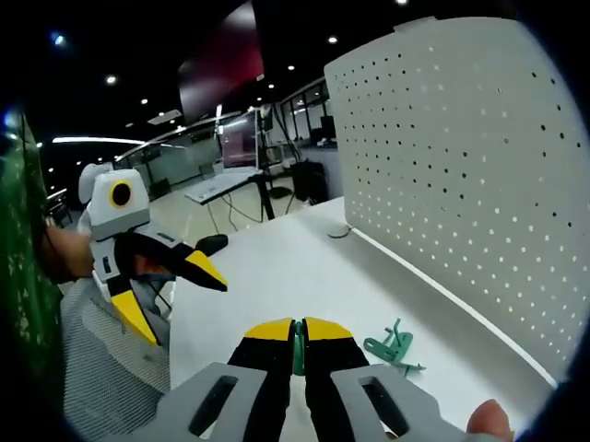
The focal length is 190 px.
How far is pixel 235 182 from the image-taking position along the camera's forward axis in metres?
0.65

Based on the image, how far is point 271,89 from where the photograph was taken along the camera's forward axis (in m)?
4.49

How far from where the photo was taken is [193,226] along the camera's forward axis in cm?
298.5

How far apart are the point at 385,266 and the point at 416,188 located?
0.15 meters

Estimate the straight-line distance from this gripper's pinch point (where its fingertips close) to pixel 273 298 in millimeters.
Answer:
188

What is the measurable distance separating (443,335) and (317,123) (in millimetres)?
5187

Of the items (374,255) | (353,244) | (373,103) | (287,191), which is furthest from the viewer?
(287,191)

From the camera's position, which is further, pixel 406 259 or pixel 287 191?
pixel 287 191

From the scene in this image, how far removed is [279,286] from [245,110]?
70.5 centimetres

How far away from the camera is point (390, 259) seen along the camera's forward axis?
327 millimetres

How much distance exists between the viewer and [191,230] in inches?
113.12

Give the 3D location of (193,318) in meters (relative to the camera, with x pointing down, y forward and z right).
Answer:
(0.155, 0.274, -0.181)

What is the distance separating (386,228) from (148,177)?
6071 mm

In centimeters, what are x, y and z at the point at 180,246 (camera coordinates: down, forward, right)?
(1.8, 16.8, -11.7)

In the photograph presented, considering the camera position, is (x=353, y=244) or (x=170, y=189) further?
(x=170, y=189)

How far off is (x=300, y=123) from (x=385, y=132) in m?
5.47

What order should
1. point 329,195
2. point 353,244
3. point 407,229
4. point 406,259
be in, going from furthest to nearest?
point 329,195 > point 353,244 > point 406,259 > point 407,229

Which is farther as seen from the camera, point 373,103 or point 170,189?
point 170,189

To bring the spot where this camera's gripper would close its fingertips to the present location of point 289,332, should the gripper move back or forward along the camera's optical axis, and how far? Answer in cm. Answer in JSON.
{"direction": "back", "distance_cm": 4.1}

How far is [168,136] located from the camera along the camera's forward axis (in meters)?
4.17

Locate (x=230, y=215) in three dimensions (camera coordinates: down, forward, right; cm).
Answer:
(-21.0, 303.3, -109.5)

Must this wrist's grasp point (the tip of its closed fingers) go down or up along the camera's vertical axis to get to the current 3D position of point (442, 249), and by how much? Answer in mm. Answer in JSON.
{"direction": "up", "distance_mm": 25}

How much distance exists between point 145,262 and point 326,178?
8.157 ft

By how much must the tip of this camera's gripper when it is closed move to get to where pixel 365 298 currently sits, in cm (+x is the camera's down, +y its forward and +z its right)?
(5.1, 13.8, 8.9)

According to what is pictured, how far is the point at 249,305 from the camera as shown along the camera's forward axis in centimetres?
29.2

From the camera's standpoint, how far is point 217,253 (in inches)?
17.78

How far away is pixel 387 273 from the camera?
11.78 inches
